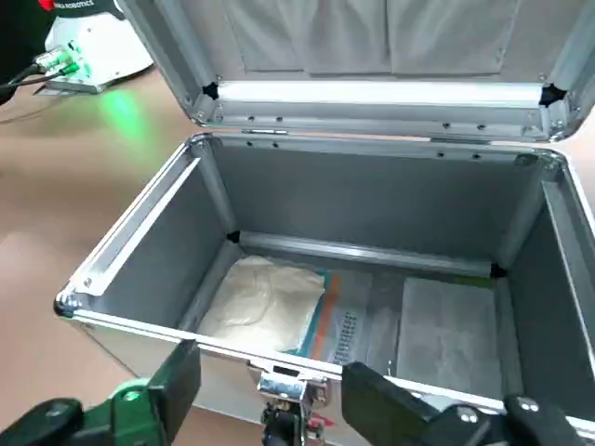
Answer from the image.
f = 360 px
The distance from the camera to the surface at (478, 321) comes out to 264 mm.
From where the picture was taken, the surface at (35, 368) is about 284 mm away.
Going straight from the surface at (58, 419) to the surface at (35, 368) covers 248 mm.
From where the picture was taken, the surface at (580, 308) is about 166 mm away.
